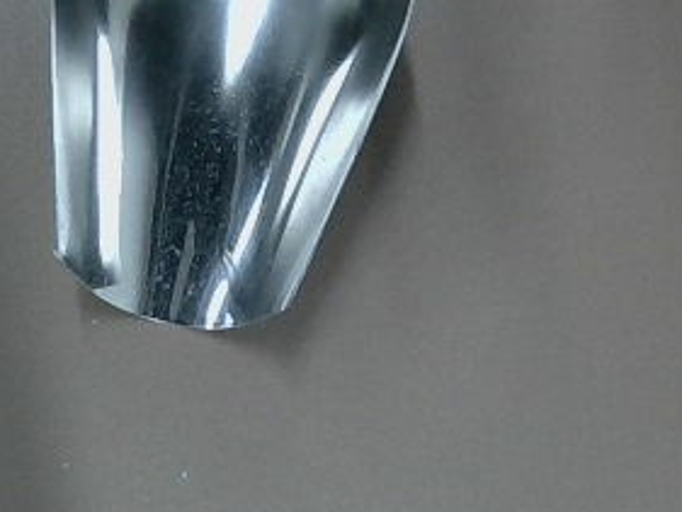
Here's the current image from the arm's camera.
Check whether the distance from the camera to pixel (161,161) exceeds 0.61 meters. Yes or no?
no

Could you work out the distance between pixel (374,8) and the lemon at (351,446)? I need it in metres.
not in this picture

